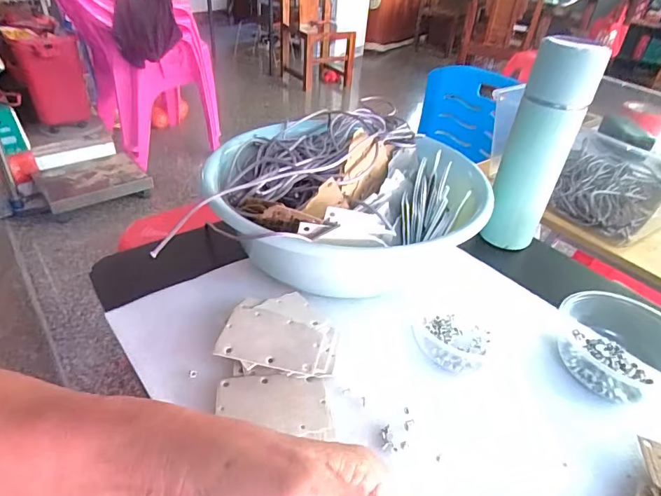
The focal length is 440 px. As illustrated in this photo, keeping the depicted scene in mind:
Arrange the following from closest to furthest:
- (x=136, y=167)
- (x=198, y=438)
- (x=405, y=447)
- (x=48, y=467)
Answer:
(x=198, y=438) < (x=48, y=467) < (x=405, y=447) < (x=136, y=167)

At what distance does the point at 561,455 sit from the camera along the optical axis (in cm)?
33.2

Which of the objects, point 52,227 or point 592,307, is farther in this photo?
point 52,227

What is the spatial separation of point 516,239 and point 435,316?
196 millimetres

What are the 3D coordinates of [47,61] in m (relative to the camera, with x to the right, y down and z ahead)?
(-1.221, -0.807, 1.886)

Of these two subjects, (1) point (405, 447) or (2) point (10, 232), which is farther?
(2) point (10, 232)

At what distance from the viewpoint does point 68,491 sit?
212 millimetres

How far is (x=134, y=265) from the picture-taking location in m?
0.48

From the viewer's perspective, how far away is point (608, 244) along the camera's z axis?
0.65 meters

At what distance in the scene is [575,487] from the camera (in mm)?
312

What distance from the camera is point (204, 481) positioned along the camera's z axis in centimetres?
17.6

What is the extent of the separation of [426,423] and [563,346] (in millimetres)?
162

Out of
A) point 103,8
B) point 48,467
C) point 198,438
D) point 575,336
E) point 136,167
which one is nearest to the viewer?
point 198,438

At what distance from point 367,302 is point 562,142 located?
28.1 centimetres

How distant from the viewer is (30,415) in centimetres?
22.7

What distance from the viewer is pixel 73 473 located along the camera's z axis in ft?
0.69

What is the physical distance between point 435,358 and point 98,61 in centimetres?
228.9

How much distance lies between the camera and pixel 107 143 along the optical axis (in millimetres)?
2025

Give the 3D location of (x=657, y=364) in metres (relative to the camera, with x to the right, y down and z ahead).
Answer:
(0.303, 0.108, 0.404)

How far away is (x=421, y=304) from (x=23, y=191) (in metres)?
2.07

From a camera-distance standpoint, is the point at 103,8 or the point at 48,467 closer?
the point at 48,467

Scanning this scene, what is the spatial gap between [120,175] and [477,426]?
1.97m

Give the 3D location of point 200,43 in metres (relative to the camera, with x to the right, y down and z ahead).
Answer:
(-0.613, -0.964, 2.059)
